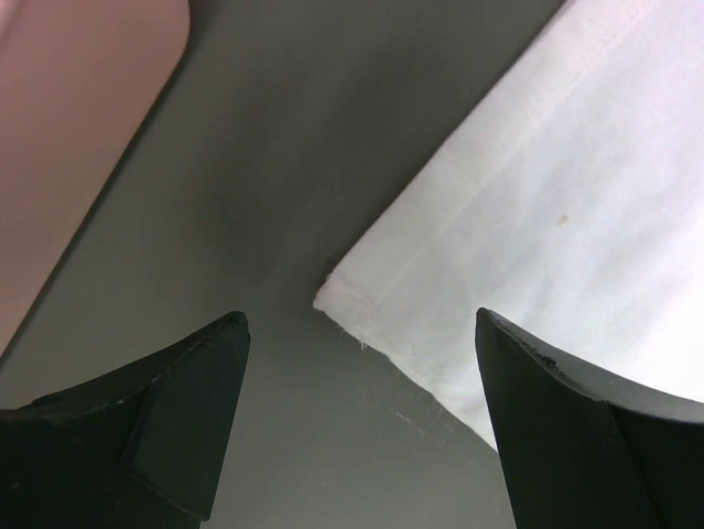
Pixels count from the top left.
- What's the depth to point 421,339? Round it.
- 17 cm
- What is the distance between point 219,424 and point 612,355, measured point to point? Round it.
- 15 cm
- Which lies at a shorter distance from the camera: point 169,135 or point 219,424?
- point 219,424
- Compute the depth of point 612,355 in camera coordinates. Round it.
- 17 cm
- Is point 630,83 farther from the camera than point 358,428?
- no
